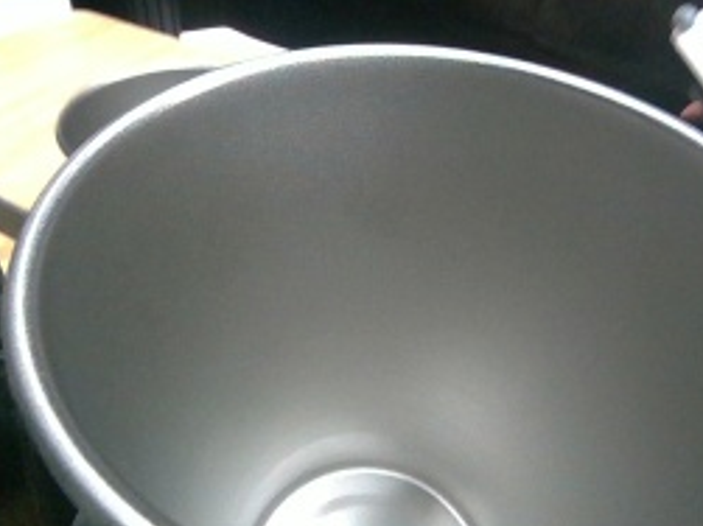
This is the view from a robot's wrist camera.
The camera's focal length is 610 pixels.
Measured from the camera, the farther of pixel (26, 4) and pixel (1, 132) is pixel (26, 4).
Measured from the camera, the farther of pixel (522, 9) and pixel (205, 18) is pixel (205, 18).
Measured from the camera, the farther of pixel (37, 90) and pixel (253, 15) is pixel (253, 15).
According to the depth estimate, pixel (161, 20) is 4 ft from the camera.
